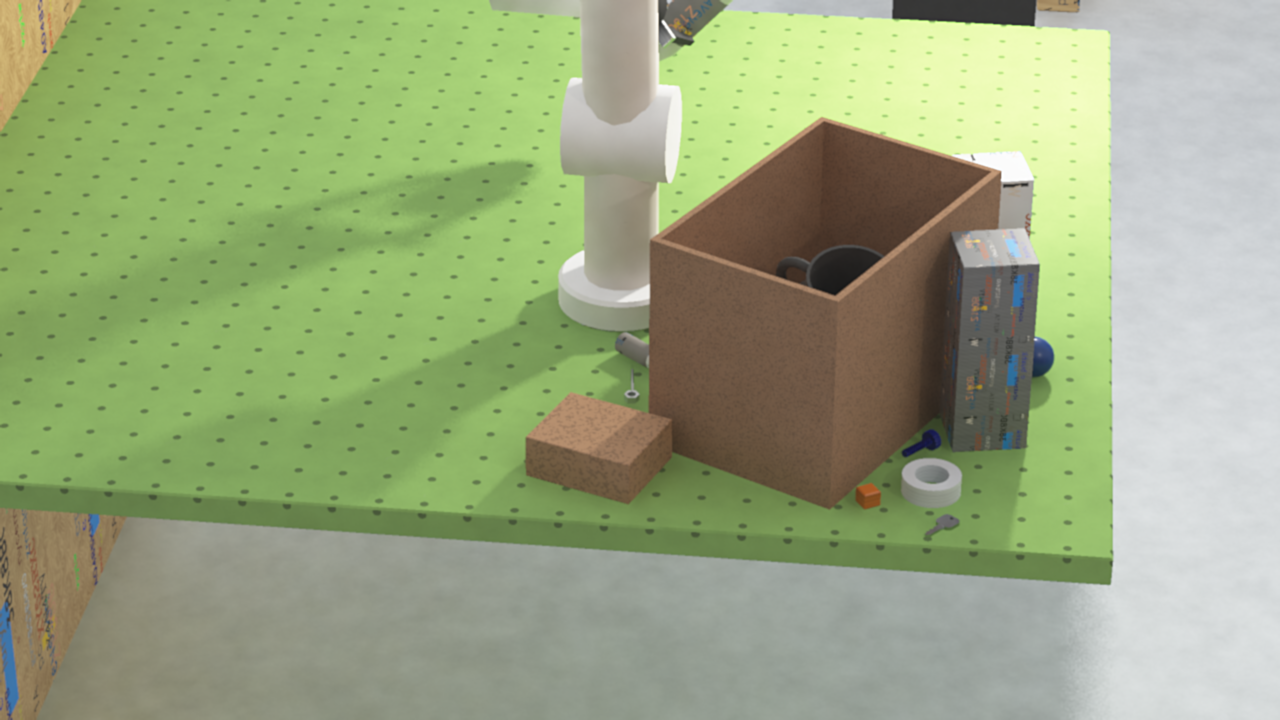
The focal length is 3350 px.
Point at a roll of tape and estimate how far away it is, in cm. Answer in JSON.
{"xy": [934, 474], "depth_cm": 309.8}
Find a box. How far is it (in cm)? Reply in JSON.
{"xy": [989, 339], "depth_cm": 308.5}
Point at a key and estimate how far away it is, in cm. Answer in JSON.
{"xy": [944, 524], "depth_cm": 303.6}
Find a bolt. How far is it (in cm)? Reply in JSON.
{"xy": [926, 442], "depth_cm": 313.9}
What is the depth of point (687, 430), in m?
3.121
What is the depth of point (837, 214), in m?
3.290
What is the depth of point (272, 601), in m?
4.210
